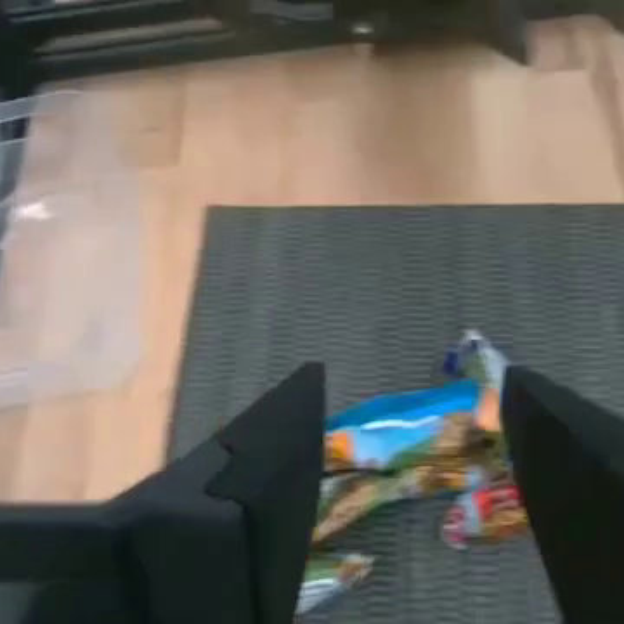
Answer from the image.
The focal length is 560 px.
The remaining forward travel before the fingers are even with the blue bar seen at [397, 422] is 17.6 centimeters.
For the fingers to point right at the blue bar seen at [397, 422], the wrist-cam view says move down.
